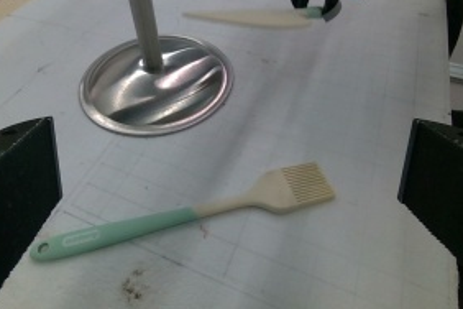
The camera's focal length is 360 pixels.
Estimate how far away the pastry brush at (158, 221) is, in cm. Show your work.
Real span ~ 20.4 cm
Edges: (29, 254), (327, 179)
Apparent span = sqrt((327 - 29)**2 + (254 - 179)**2) = 307 px
Distance from the camera = focal length * real span / apparent span = 360 * 20.4 / 307 = 23.9 cm
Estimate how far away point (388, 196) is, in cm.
24.0
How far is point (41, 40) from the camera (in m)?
0.41
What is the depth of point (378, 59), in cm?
34.4
